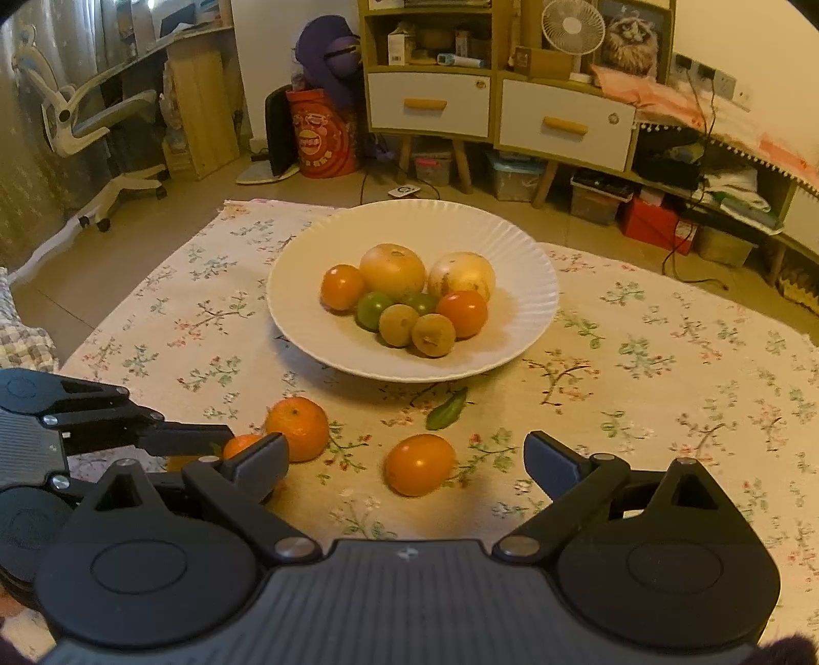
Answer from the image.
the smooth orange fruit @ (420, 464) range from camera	0.187 meters
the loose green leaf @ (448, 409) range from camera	0.235 meters
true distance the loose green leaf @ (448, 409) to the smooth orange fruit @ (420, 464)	0.055 meters
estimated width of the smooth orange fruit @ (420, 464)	0.039 meters
